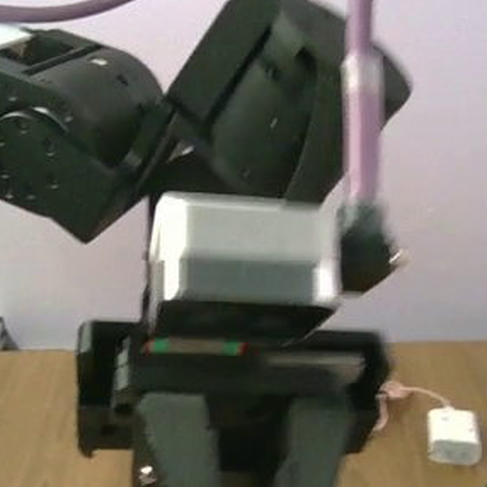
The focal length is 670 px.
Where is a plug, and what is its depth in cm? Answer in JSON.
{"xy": [453, 428], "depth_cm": 58.8}
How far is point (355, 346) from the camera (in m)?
0.219
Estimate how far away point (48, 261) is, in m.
0.799
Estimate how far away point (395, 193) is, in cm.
72.2
